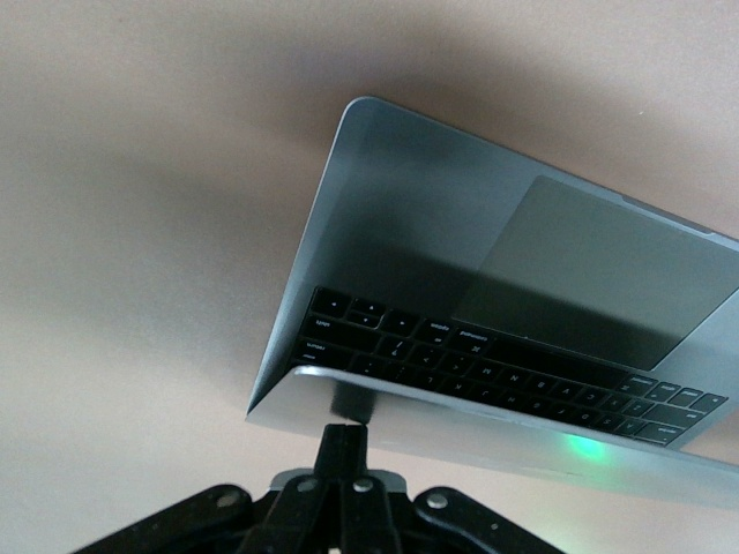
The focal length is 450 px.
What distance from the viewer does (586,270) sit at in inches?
8.64

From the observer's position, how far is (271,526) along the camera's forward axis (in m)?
0.09

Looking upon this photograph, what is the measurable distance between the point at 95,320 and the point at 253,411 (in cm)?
10.2

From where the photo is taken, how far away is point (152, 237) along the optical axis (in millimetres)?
206

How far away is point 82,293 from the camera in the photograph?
22.5 centimetres

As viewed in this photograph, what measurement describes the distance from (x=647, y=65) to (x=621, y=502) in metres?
0.35

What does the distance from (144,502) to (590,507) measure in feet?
1.19

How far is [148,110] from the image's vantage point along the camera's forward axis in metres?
0.17

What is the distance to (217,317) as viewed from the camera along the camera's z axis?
0.776 feet

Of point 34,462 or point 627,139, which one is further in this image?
point 34,462

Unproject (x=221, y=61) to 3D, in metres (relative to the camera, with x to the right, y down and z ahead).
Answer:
(-0.056, -0.081, 0.163)

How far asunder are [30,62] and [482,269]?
20.0 centimetres

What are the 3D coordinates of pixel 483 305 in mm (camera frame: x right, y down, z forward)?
(57, 12, 230)

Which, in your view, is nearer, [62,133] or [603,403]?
[62,133]

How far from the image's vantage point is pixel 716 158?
19.2 centimetres

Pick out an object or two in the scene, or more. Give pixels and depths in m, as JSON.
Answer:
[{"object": "keyboard", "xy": [461, 358], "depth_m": 0.253}]

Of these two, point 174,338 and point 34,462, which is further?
point 34,462

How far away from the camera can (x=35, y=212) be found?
0.20 metres
